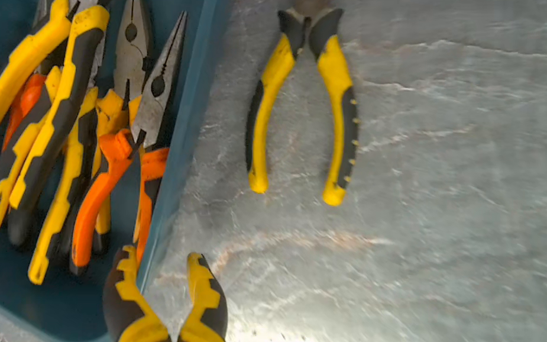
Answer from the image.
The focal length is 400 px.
Q1. Pixel x=128, y=52 — depth?
A1. 23.7 centimeters.

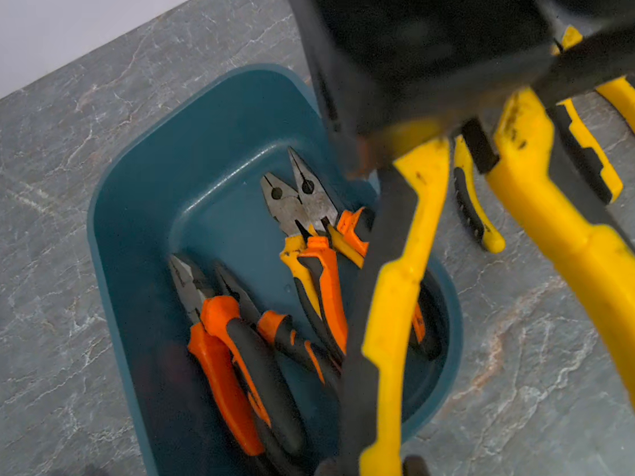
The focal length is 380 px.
Q2. Pixel x=372, y=373 — depth?
A2. 6.9 centimeters.

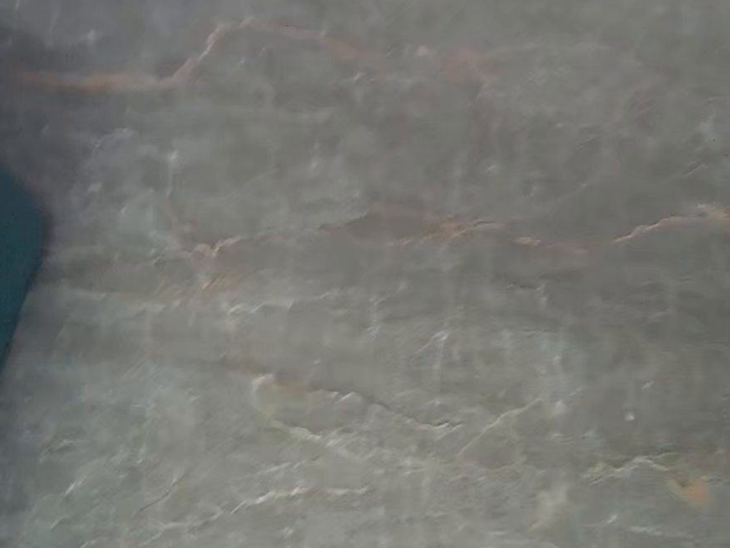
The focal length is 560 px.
Q3. Pixel x=87, y=420 — depth?
A3. 28.2 centimeters.

